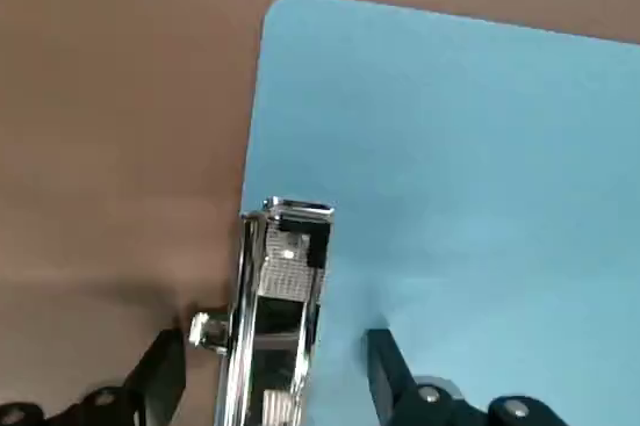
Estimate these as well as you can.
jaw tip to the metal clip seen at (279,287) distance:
2.9 cm
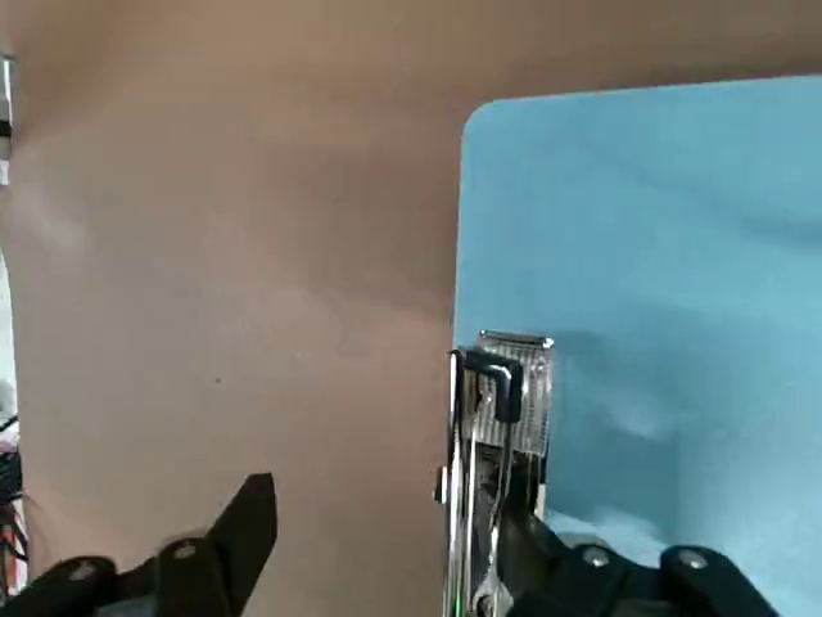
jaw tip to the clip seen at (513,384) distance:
5.4 cm
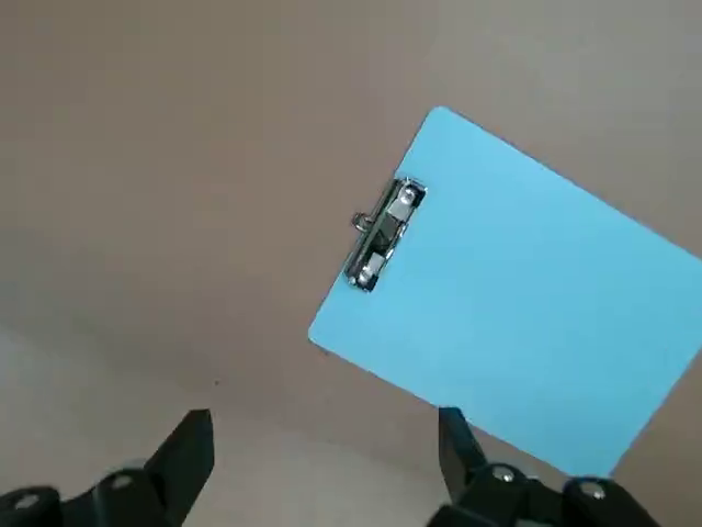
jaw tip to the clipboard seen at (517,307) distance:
25.8 cm
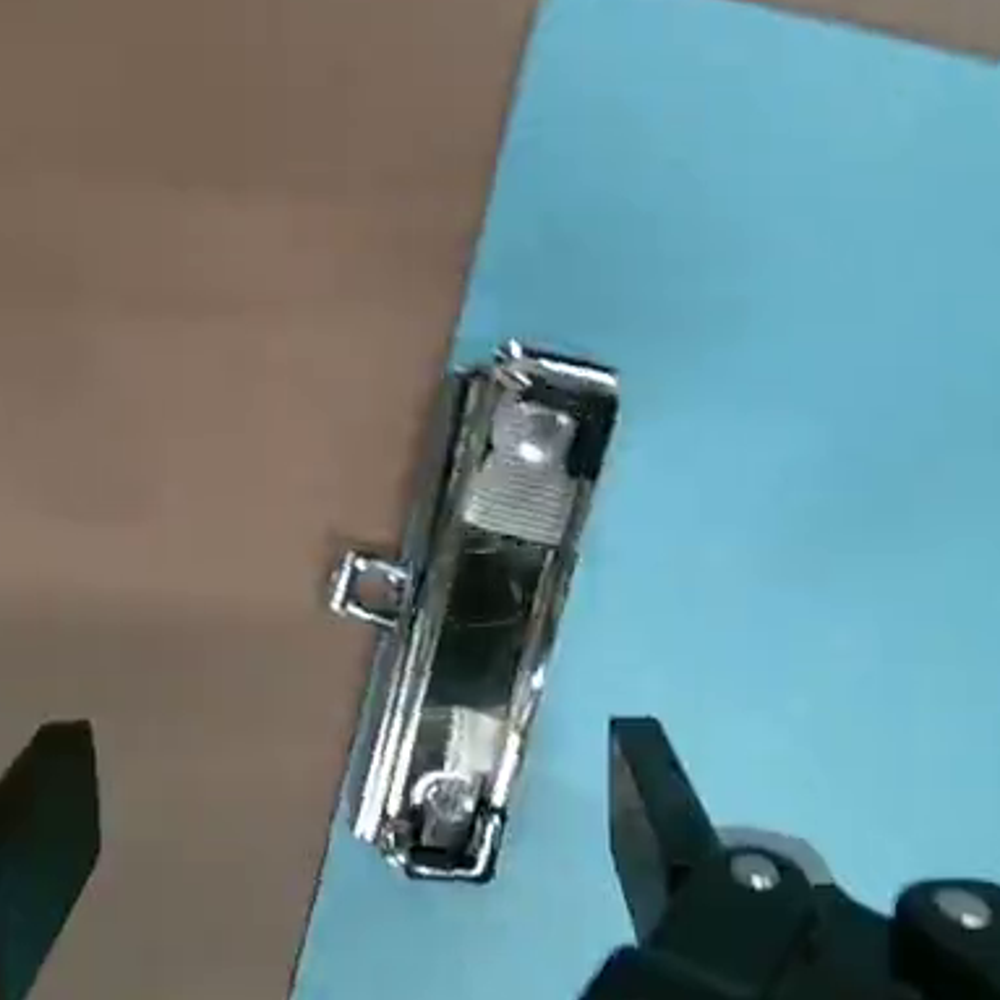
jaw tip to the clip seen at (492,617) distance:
3.2 cm
